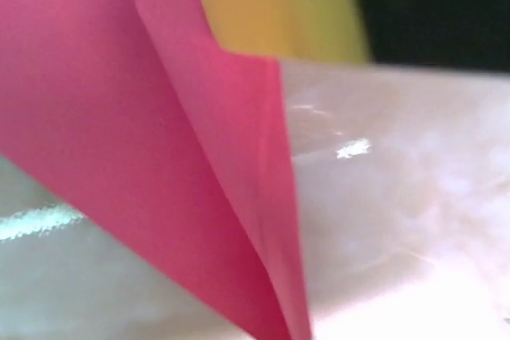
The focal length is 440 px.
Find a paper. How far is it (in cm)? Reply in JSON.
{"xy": [170, 139], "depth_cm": 10.7}
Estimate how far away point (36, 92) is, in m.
0.10
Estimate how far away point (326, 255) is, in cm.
12.6
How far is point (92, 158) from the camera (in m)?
0.10
